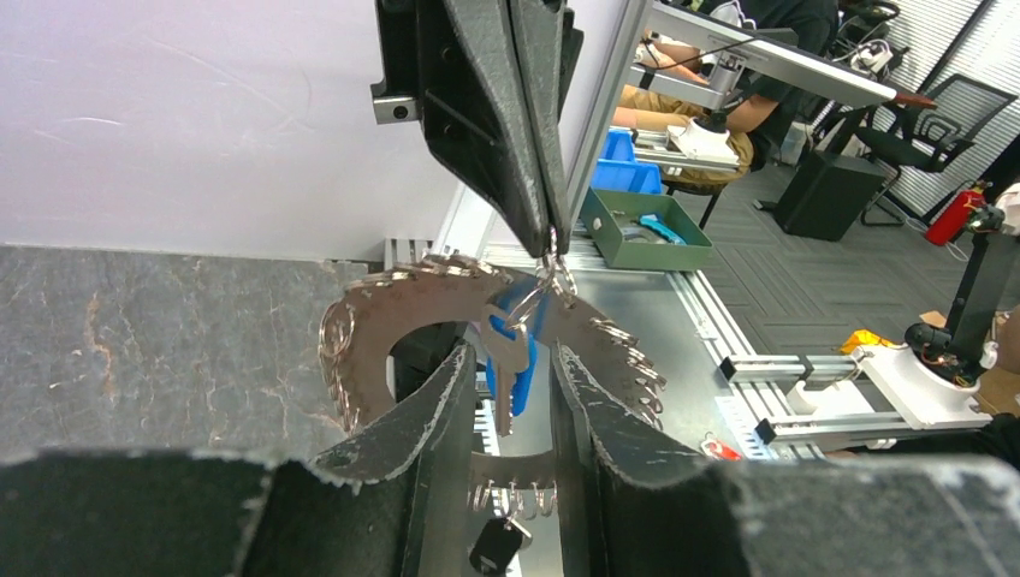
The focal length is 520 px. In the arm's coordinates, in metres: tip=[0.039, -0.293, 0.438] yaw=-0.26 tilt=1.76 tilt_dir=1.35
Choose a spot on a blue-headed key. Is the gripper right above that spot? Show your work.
Blue-headed key: pixel (527, 376)
Where the gripper would land: below the picture
Error right in the picture ≈ 0.011 m
Error up in the picture ≈ 0.020 m
Picture right, in the arm's axes = (cos(yaw), sin(yaw)) = (cos(-0.26), sin(-0.26)) = (0.966, -0.257)
Picture up, in the arm's axes = (-sin(yaw), cos(yaw)) = (0.257, 0.966)
Move = error right × picture right + error up × picture up = 0.011 × (0.966, -0.257) + 0.020 × (0.257, 0.966) = (0.016, 0.016) m
Goal = tip + move = (0.039, -0.293) + (0.016, 0.016) = (0.055, -0.277) m
Length of the move = √(0.016² + 0.016²) = 0.023 m
Lined up (within 0.02 m)? 0.023 ≥ 0.02, so no
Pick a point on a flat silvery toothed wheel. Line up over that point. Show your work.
Flat silvery toothed wheel: pixel (397, 307)
Where the gripper would land: below the picture
Error right in the picture ≈ -0.037 m
Error up in the picture ≈ 0.036 m
Picture right, in the arm's axes = (cos(yaw), sin(yaw)) = (cos(-0.26), sin(-0.26)) = (0.966, -0.257)
Picture up, in the arm's axes = (-sin(yaw), cos(yaw)) = (0.257, 0.966)
Move = error right × picture right + error up × picture up = -0.037 × (0.966, -0.257) + 0.036 × (0.257, 0.966) = (-0.026, 0.044) m
Goal = tip + move = (0.039, -0.293) + (-0.026, 0.044) = (0.013, -0.249) m
Length of the move = √((-0.026)² + 0.044²) = 0.051 m
Lined up already (within 0.02 m)? 0.051 ≥ 0.02, so no
